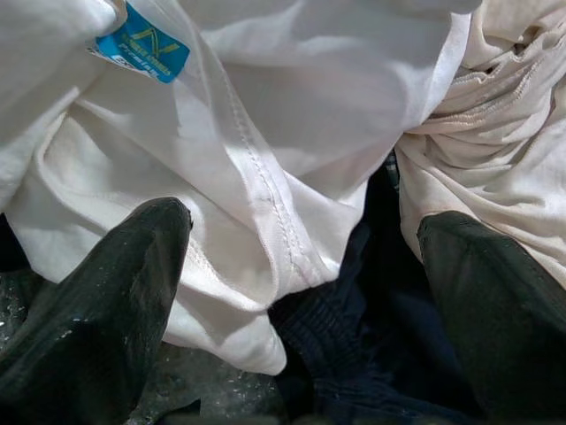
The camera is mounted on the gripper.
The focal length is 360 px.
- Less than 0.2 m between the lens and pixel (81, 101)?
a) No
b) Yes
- b)
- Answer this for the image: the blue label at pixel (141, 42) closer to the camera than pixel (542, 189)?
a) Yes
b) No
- a)
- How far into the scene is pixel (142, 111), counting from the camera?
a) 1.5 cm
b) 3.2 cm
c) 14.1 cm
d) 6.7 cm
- c)
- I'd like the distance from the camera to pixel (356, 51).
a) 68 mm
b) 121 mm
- b)
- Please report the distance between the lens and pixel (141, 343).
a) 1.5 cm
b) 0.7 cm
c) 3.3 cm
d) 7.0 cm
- d)
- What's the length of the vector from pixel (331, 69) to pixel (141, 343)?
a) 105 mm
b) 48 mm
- a)
